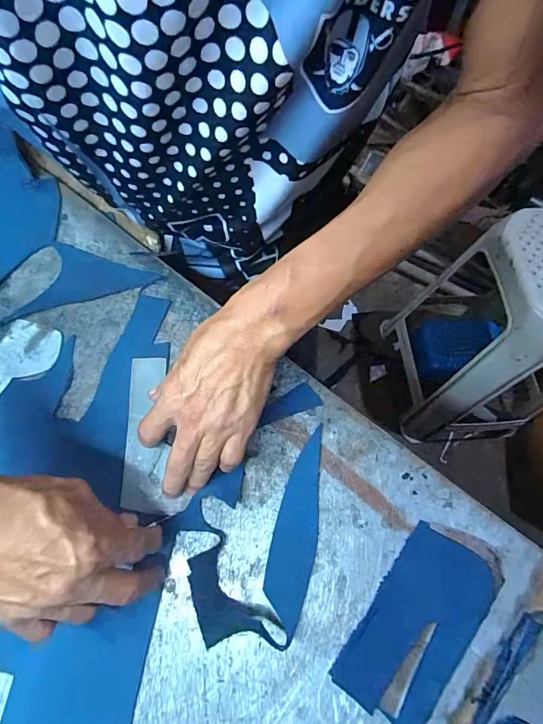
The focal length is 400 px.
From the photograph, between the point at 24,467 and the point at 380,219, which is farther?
the point at 24,467

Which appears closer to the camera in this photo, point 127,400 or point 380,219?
point 380,219

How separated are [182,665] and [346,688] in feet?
0.410

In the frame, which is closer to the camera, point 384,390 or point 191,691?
point 191,691

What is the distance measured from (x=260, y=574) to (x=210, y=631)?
2.17 inches

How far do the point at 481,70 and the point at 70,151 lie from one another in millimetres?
271

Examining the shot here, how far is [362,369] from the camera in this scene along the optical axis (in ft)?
4.404

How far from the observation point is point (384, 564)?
1.097ft

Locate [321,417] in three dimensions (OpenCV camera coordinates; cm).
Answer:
(4.6, 5.1, 37.4)

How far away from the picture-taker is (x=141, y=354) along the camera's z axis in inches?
15.29

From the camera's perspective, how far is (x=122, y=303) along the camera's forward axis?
405 mm

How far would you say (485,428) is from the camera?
1313mm

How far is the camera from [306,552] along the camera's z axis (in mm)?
338

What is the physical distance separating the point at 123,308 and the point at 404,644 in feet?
1.245

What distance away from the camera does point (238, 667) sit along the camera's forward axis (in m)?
0.311

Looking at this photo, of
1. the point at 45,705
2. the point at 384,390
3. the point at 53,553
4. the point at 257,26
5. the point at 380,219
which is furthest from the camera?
the point at 384,390

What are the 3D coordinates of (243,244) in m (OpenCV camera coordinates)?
(-0.028, -0.118, 0.404)

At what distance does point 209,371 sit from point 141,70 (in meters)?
0.182

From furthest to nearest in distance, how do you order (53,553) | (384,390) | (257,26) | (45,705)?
(384,390), (45,705), (53,553), (257,26)

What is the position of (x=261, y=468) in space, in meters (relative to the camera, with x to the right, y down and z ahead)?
(-0.009, 0.095, 0.360)

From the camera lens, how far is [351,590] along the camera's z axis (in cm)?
32.8

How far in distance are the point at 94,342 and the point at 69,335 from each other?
2.6 centimetres

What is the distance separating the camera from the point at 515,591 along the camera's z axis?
323 mm
